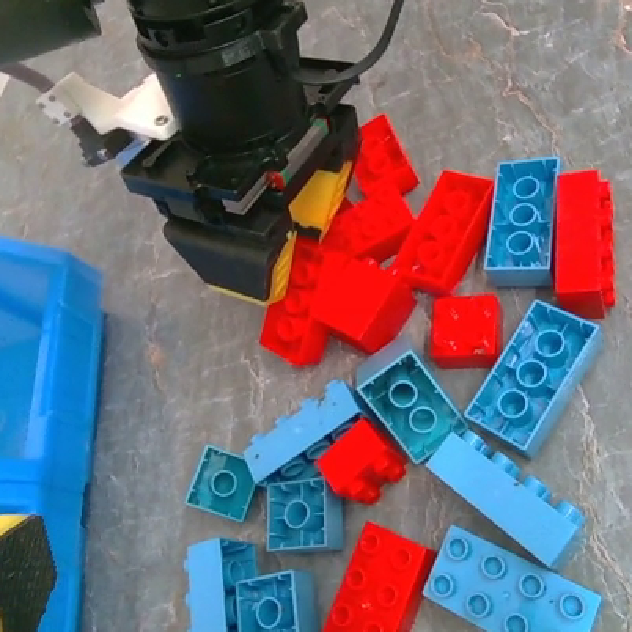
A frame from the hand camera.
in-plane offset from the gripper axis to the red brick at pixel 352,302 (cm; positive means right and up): (0.1, -6.2)
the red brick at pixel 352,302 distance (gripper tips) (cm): 23.1
